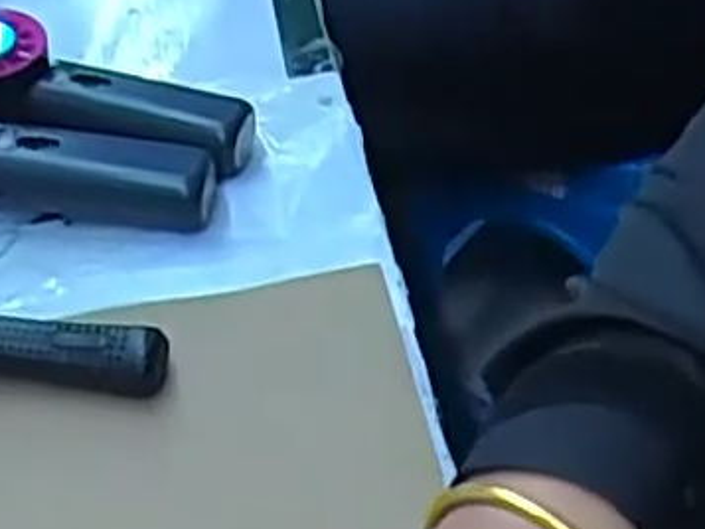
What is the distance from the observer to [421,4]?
92.6 centimetres

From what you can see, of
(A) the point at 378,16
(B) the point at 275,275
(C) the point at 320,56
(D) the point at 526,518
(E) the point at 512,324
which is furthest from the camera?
(E) the point at 512,324

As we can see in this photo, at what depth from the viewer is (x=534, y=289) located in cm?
142.3

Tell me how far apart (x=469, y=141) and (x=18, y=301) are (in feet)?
1.788

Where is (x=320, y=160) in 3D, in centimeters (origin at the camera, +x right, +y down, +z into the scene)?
(-1.4, -4.8, 57.9)

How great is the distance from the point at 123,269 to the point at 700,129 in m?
0.255

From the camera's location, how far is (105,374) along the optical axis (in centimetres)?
47.6

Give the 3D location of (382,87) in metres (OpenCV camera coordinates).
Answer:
(0.023, -0.138, 0.986)

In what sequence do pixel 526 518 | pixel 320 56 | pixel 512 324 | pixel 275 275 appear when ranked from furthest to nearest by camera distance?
pixel 512 324 > pixel 320 56 > pixel 275 275 > pixel 526 518

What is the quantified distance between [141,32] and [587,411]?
0.430 m

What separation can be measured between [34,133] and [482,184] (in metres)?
0.543

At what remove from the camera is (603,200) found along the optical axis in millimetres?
1024

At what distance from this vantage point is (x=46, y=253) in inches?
21.48

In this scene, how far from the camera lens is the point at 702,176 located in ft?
1.221

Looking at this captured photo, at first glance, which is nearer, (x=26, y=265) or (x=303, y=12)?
(x=26, y=265)

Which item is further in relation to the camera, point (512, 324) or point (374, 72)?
point (512, 324)

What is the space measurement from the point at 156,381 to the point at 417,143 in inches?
22.32

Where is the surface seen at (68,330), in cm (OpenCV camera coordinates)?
(-10.8, 2.5, 48.0)

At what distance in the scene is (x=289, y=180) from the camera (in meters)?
0.573

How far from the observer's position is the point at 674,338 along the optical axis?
0.325m

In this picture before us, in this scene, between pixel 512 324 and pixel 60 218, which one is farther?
pixel 512 324

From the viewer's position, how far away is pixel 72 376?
47.9 centimetres
